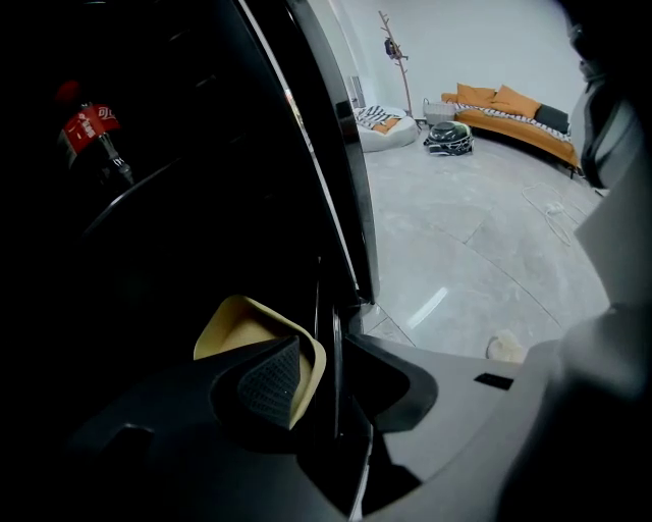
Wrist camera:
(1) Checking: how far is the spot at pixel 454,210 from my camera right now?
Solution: 556 millimeters.
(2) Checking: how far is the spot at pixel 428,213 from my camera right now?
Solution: 595 millimeters.
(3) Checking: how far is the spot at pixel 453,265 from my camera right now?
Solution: 421 millimeters.
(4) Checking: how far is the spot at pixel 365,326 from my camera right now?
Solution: 408 millimeters.
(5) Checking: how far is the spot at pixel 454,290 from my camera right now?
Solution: 376 millimeters.
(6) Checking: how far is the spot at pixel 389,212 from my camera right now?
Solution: 676 millimeters.
